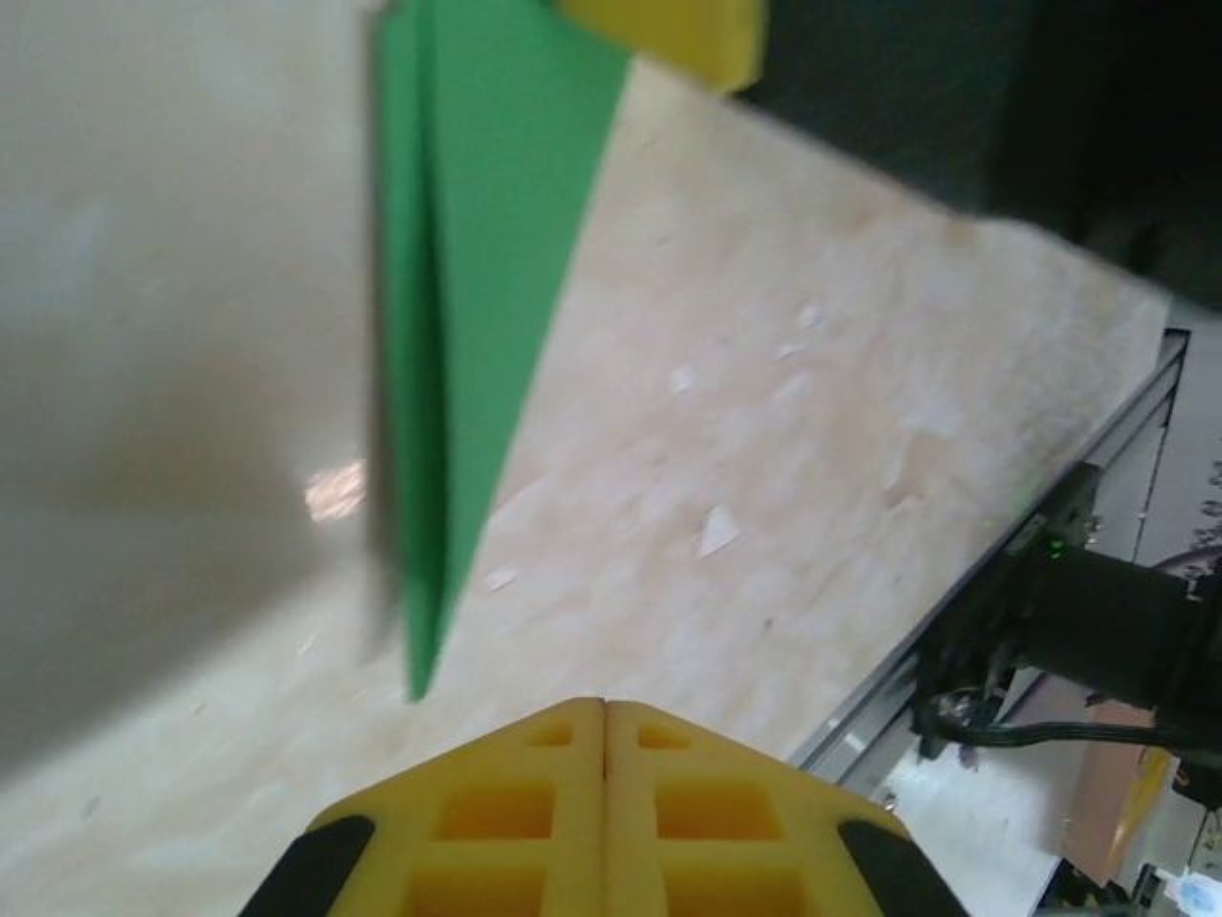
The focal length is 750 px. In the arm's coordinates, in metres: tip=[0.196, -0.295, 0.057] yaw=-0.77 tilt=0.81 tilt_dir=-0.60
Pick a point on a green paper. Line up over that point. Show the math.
Green paper: at (499, 96)
Going straight down, the gripper lands at: (425, 621)
Offset right in the image ≈ 0.018 m
Offset up in the image ≈ 0.078 m
Image right, in the arm's axes = (cos(yaw), sin(yaw)) = (cos(-0.77), sin(-0.77)) = (0.718, -0.696)
Image up, in the arm's axes = (-sin(yaw), cos(yaw)) = (0.696, 0.718)
Move = offset right × image right + offset up × image up = 0.018 × (0.718, -0.696) + 0.078 × (0.696, 0.718) = (0.067, 0.043) m
Goal = tip + move = (0.196, -0.295) + (0.067, 0.043) = (0.263, -0.252) m
Distance to move = √(0.067² + 0.043²) = 0.080 m
Lined up already (within 0.02 m)? 0.080 ≥ 0.02, so no
